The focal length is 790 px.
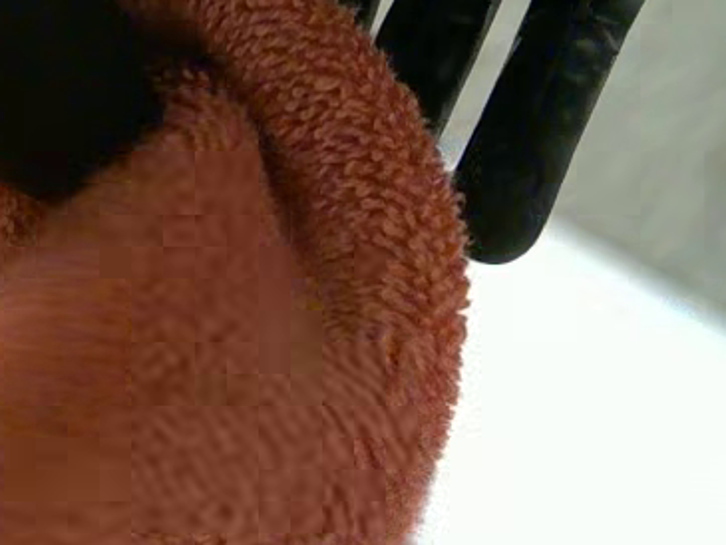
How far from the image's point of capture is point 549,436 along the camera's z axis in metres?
0.401

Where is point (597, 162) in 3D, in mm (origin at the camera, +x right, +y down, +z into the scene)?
(201, -96, 709)

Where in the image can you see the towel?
[22,468]

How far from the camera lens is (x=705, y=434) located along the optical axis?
0.458m

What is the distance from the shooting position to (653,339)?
1.815 ft

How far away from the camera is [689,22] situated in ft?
2.138

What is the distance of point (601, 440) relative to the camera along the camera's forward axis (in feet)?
1.356

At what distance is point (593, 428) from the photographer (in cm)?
41.9

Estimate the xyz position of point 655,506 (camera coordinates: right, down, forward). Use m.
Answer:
(0.134, 0.108, 0.390)

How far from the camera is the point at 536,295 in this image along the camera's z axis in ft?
1.769

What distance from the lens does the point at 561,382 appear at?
0.445 m
